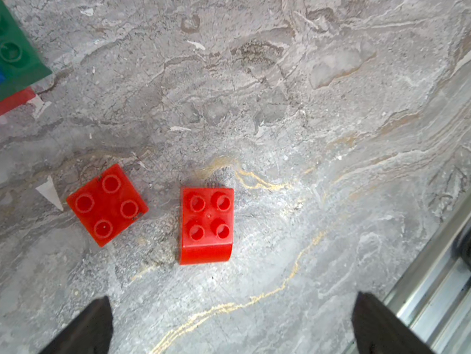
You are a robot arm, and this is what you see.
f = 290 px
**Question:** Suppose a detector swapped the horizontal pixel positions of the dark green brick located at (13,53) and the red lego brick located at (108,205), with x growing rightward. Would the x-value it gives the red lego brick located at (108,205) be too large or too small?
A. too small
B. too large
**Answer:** A

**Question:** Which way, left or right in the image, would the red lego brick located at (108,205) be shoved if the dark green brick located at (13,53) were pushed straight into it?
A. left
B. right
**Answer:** B

